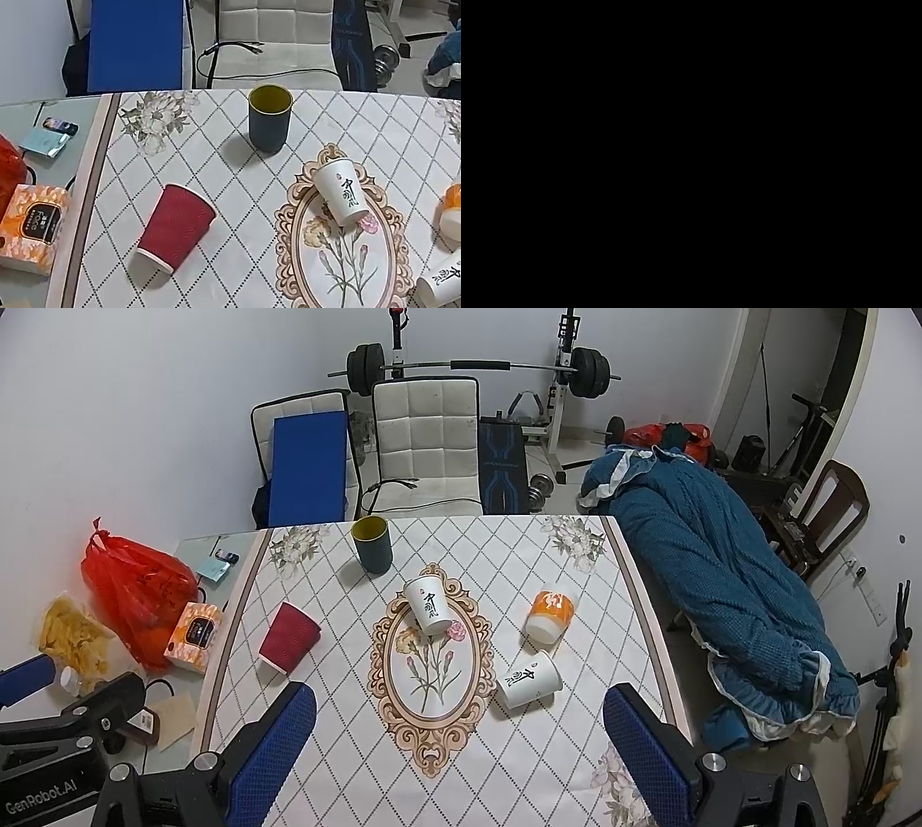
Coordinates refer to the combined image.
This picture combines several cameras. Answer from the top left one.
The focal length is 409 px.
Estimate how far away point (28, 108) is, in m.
0.809
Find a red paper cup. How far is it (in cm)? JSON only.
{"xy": [174, 228], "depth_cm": 56.4}
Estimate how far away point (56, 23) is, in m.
1.125
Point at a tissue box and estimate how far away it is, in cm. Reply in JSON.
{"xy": [31, 228], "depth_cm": 58.3}
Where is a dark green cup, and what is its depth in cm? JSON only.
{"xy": [269, 117], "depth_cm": 61.7}
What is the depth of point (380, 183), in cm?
65.3
